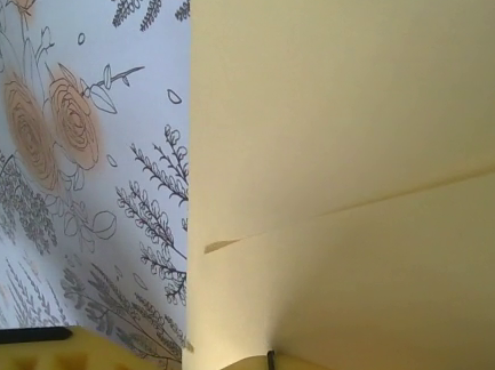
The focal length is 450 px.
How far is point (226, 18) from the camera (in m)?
0.07
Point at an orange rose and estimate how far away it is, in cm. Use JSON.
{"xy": [29, 128], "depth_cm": 15.2}
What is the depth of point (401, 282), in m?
0.06
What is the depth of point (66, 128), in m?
0.13
